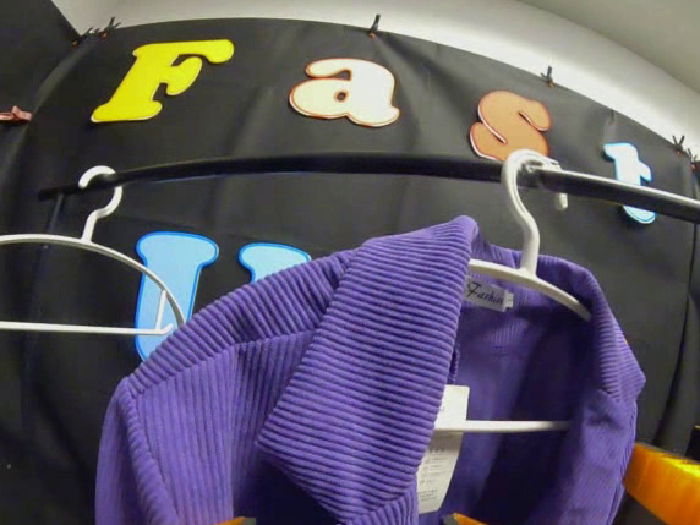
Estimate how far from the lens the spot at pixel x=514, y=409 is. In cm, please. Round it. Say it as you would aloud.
Twenty-three centimetres
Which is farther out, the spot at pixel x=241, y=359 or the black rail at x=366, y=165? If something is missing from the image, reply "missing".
The black rail at x=366, y=165
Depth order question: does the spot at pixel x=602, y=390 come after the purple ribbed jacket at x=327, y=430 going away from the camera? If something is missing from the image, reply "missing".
Yes
